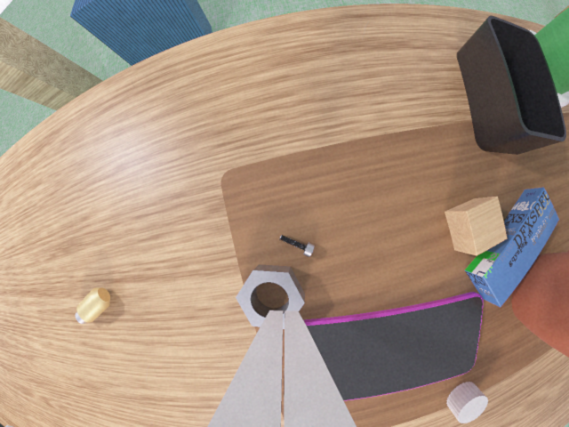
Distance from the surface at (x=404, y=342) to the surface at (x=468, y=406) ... 98mm
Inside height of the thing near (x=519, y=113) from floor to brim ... 53mm
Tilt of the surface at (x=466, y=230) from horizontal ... 89°
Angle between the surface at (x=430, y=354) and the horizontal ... 0°
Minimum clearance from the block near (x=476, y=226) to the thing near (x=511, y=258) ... 7mm
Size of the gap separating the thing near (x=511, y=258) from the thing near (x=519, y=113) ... 31mm
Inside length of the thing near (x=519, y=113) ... 91mm
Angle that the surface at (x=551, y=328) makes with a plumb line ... 3°
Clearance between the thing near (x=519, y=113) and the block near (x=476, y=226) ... 41mm
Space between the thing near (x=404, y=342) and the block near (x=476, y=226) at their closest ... 36mm
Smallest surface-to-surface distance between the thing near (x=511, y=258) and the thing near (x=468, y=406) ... 85mm
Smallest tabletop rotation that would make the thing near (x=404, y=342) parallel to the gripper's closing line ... 6°
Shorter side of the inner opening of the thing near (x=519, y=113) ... 55mm
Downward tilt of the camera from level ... 85°
